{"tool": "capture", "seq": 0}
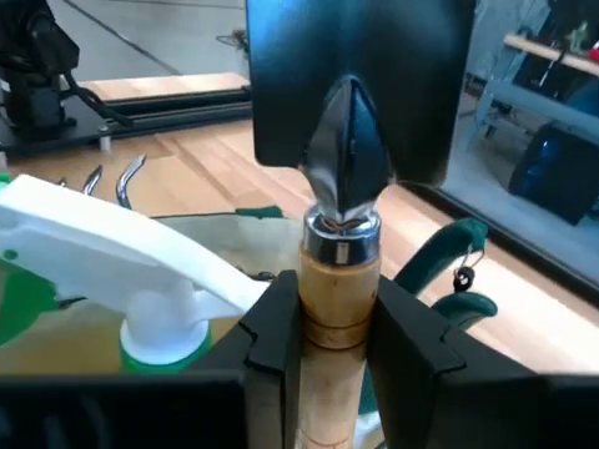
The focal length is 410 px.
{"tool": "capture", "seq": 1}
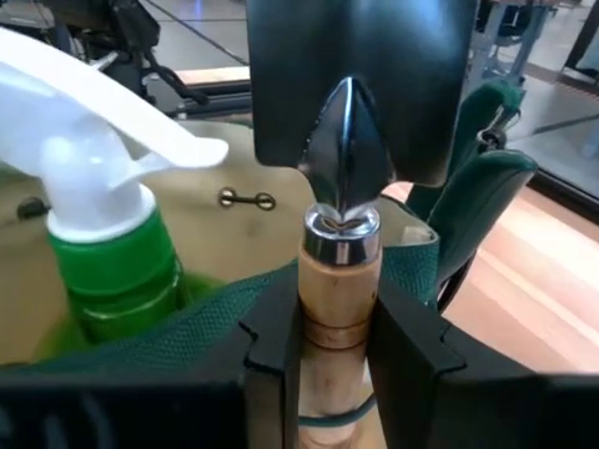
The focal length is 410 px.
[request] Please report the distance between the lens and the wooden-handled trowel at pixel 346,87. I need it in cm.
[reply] Approximately 7.1 centimetres.
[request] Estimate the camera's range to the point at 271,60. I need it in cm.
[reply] Approximately 7.1 centimetres.
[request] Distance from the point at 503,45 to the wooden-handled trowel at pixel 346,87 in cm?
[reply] Approximately 355.1 centimetres.
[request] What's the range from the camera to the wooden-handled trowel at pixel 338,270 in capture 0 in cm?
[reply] Approximately 8.1 centimetres.
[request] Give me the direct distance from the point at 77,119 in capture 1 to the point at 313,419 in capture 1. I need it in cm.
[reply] Approximately 9.2 centimetres.
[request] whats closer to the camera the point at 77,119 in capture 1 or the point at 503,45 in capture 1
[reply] The point at 77,119 in capture 1.
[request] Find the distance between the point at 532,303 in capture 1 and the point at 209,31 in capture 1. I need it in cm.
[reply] Approximately 437.5 centimetres.
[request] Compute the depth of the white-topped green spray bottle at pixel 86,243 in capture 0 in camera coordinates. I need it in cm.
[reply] Approximately 10.5 centimetres.
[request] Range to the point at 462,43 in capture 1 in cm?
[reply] Approximately 6.8 centimetres.
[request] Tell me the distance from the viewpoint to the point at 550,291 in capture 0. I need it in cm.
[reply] Approximately 44.0 centimetres.
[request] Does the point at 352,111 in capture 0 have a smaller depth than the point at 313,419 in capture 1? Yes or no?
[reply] Yes.
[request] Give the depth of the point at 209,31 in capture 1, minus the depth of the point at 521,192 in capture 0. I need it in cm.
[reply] 123.4 centimetres.
